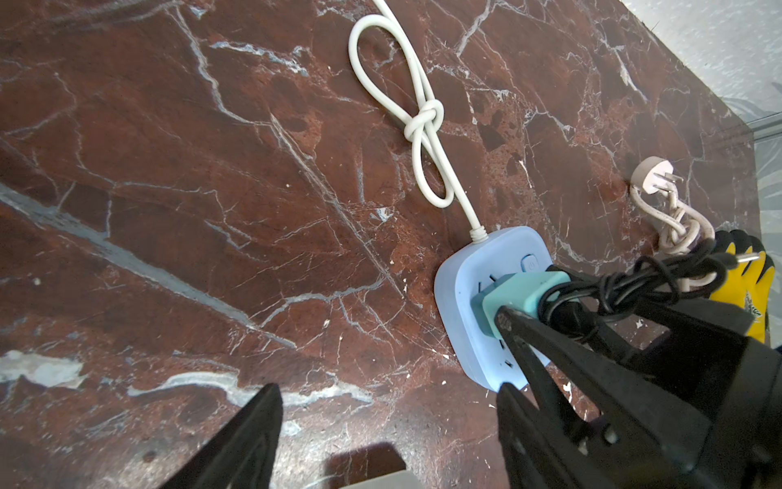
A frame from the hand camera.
Is 21 cm more than the distance from the fingertips to the blue power strip? Reply YES or NO.
Answer:
YES
Robot, how far forward along the gripper's pointing direction is the teal plug from your fingertips? A rough figure will do. Tell me briefly.
Answer:
7 cm in the pointing direction.
My fingers vs the teal plug: how far apart, left to right? A rough figure will do. Tell me briefly.
Answer:
Estimate: 7 cm to the right.
